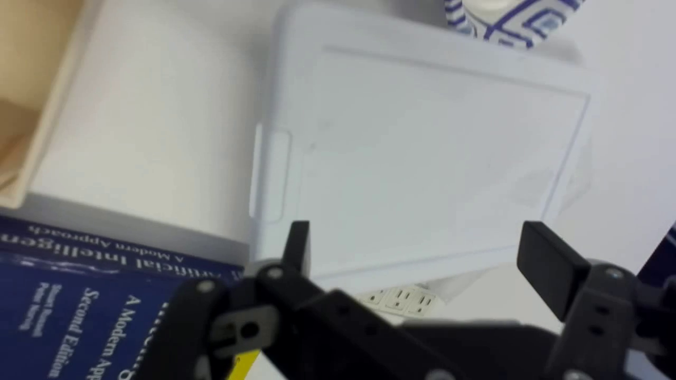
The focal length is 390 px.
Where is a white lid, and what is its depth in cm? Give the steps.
Position in the image: (419, 139)
Edge pixels: (390, 284), (442, 31)
Size in the image = √((442 - 390)² + (284 - 31)²) = 258 px
Real size ≈ 19.9 cm
Depth = focal length × real size / size in the image = 390 × 19.9 / 258 = 30.1 cm
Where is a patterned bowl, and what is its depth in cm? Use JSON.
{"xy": [513, 22], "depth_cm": 29.1}
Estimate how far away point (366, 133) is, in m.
0.264
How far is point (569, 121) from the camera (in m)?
0.364
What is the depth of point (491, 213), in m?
0.364
